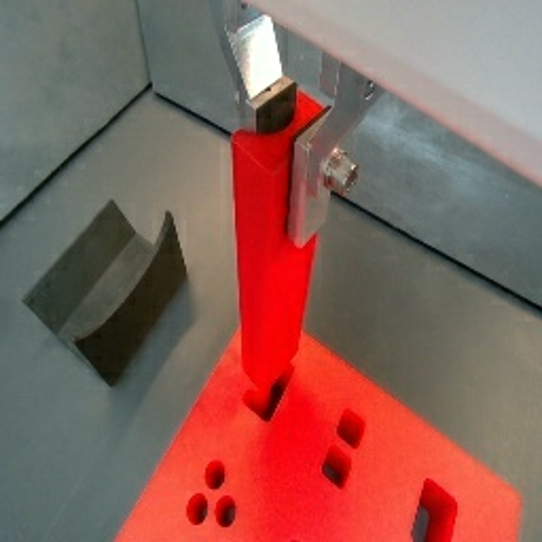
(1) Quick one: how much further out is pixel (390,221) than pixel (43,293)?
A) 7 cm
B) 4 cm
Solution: A) 7 cm
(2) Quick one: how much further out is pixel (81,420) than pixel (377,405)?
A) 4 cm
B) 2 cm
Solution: A) 4 cm
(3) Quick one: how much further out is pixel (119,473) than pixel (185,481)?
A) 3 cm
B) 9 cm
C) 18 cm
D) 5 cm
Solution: D) 5 cm
